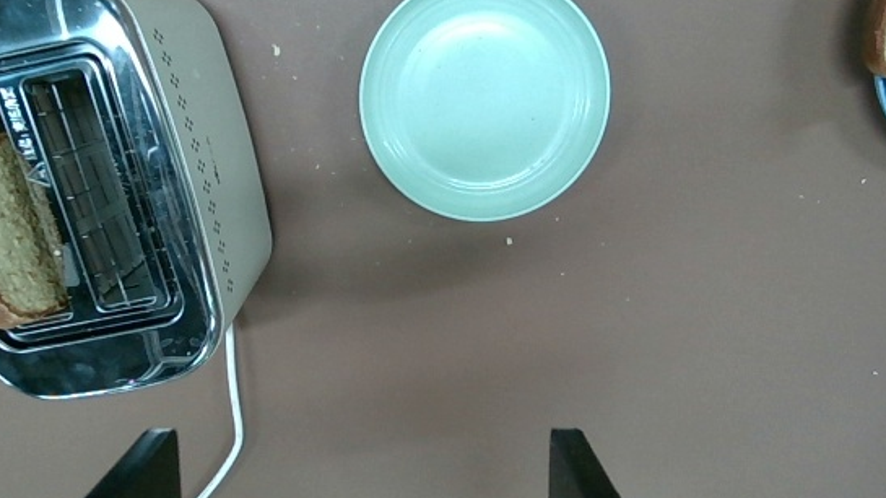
What's the lateral misalignment of the toaster at (199, 157) relative to the jaws, in centimeters? A rough figure will do. Just the number. Count right as positive.
-12
Horizontal and vertical move so the jaws point at the mint-green plate at (483, 93), in centimeters? A rough figure will do. Just the number. Count right and down as positive.
7, -12
wrist camera vertical offset from the tool axis to the toaster at (199, 157)
Report lengths in centimeters. A rough figure will do. Just the number. Use signs: + is down.
-7
